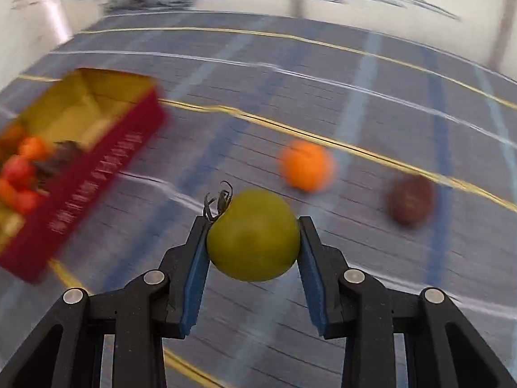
Prompt: Direction check: does moving the dark brown fruit at 410,199 to the green tomato at 252,240 mean going left or right in the image?
Response: Left

Prompt: Fingers open to 2 cm. Is the green tomato at 252,240 too wide for them?
Response: Yes

Prompt: When the dark brown fruit at 410,199 is the comparison point, does the green tomato at 252,240 sit farther from the camera or closer to it?
Response: Closer

